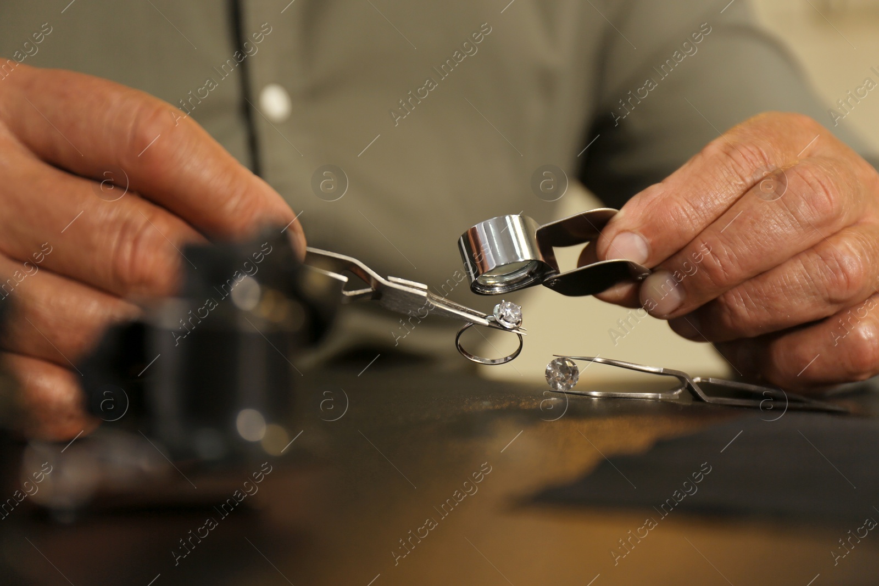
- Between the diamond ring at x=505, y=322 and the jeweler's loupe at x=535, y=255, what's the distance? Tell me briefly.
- I'd say 0.8 inches.
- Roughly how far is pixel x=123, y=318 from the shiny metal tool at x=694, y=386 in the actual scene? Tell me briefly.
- Around 6.5 inches, point to point.
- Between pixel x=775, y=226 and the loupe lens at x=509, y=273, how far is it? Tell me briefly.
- Just about 3.4 inches.
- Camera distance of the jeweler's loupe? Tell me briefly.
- The camera is 7.4 inches from the jeweler's loupe.
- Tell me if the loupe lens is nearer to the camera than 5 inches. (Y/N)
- N
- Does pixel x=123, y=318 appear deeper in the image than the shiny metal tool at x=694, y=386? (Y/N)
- N
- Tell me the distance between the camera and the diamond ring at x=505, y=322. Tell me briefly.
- The diamond ring at x=505, y=322 sits about 7.6 inches away.
